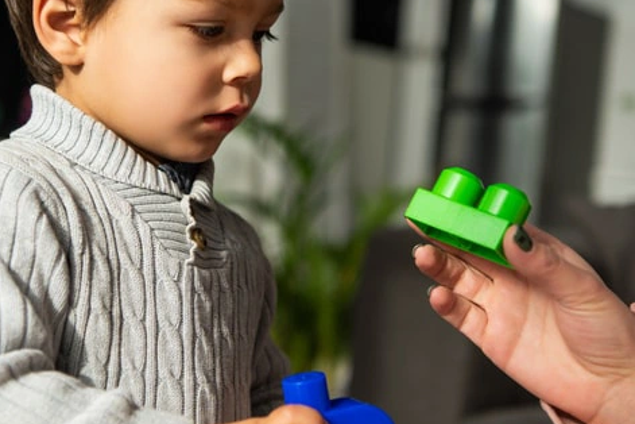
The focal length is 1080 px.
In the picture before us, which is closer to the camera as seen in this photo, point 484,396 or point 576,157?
point 484,396

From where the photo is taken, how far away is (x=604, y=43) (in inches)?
230

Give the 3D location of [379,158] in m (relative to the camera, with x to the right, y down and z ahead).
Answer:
(0.37, -0.32, 6.43)

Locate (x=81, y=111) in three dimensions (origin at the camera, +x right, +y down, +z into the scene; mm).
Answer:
(-189, -80, 862)

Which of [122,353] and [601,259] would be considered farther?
[601,259]

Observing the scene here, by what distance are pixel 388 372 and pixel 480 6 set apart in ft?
11.9

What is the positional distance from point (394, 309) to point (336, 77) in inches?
131

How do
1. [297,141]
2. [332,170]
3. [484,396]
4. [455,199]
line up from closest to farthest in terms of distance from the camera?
[455,199] < [484,396] < [297,141] < [332,170]

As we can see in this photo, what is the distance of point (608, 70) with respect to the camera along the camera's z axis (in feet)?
19.2

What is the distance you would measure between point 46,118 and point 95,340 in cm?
20

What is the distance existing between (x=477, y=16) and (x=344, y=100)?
2.65 feet

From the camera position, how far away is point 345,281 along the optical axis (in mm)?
3590

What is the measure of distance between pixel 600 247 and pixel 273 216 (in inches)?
56.9

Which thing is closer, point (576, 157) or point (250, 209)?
point (250, 209)

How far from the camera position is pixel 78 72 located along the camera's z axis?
87 centimetres

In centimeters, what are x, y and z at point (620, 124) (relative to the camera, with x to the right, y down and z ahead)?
(160, -46, 579)

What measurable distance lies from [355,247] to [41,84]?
8.99ft

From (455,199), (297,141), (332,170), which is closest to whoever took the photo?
(455,199)

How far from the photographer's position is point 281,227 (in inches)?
139

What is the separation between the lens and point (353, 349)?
7.68 feet

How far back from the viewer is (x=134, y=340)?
800 mm

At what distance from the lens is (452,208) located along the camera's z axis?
720mm

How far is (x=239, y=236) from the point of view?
957 millimetres
